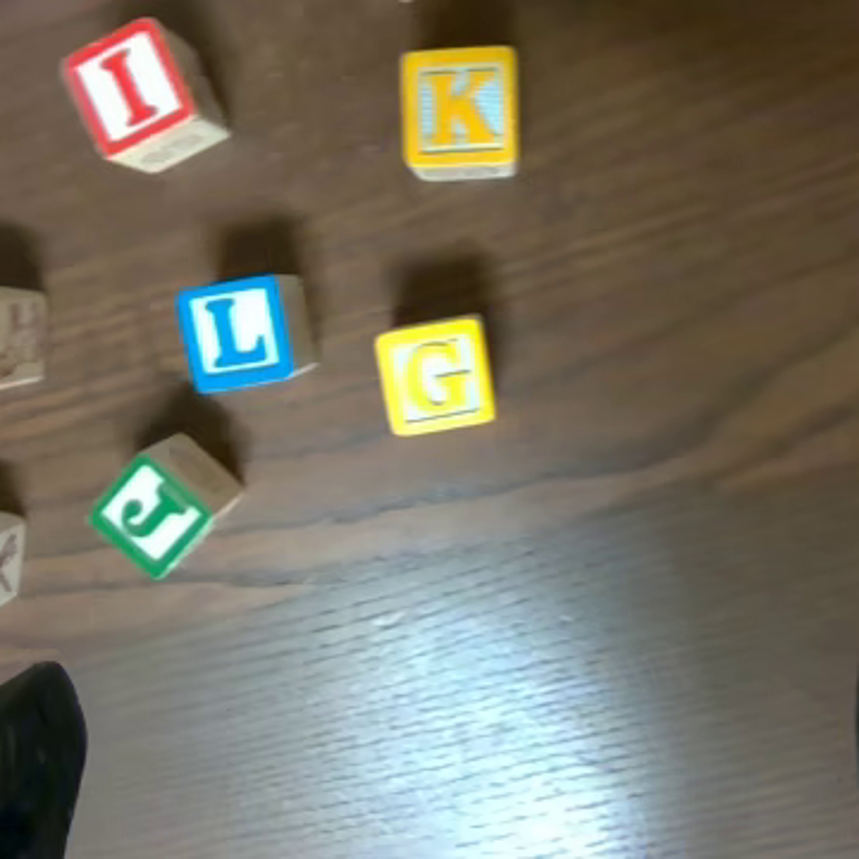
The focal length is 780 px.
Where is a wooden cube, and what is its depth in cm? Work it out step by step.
Position in the image: (139, 87)
Endpoints: (86, 127), (202, 69)
Size in pixels = √((202 - 86)² + (127 - 69)²) = 130 px
True size ≈ 3.7 cm
Depth = focal length · true size / size in pixels = 780 · 3.7 / 130 = 22.2 cm
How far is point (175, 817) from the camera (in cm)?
28.8
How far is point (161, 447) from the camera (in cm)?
24.3
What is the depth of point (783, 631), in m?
0.259
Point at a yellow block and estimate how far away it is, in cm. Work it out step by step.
Position in the image: (433, 356)
Endpoints: (382, 386), (488, 368)
Size in pixels = √((488 - 382)² + (386 - 368)²) = 108 px
True size ≈ 3.1 cm
Depth = focal length · true size / size in pixels = 780 · 3.1 / 108 = 22.4 cm
